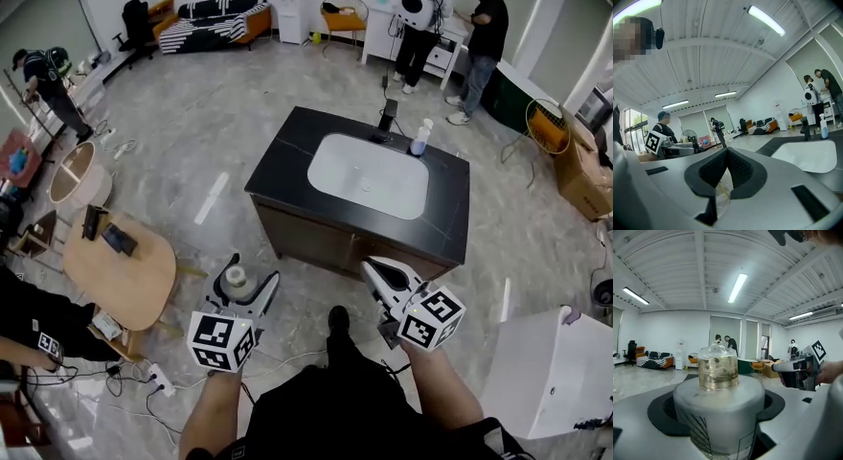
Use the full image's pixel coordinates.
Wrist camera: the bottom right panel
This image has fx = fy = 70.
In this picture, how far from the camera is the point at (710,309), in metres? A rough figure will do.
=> The point at (710,309) sits about 3.02 metres away.
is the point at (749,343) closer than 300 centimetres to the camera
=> No
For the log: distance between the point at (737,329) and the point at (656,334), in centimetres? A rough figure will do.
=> It comes to 413 centimetres.
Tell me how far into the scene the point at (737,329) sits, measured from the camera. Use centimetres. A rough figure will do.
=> Estimated at 368 centimetres.
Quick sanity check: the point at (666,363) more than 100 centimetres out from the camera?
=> Yes
